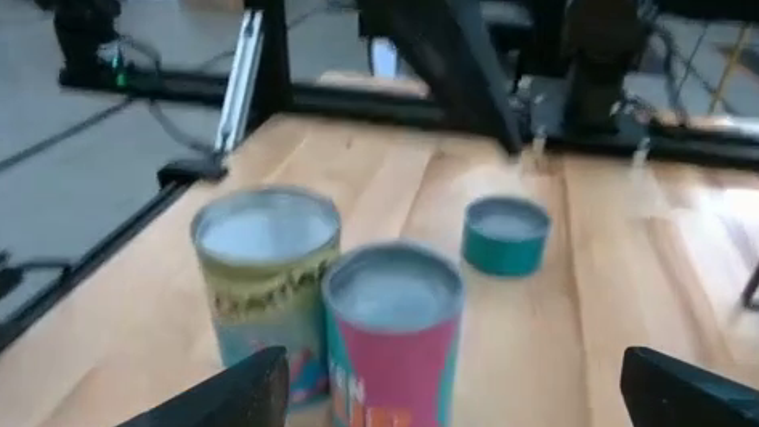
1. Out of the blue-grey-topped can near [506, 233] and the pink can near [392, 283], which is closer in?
The pink can.
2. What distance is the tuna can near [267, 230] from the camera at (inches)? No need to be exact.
9 in.
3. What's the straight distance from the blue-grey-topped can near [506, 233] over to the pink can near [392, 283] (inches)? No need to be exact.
6 in.
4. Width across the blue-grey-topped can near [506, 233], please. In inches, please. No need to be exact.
2 in.
